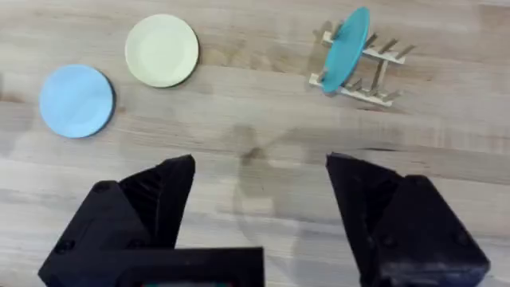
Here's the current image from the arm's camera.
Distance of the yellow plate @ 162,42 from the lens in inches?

It's 17.9 inches away.

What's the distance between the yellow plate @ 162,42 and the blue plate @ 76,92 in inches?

They're about 6.1 inches apart.

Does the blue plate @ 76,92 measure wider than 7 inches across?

no

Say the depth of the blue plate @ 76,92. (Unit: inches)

It's roughly 18.0 inches from the lens.

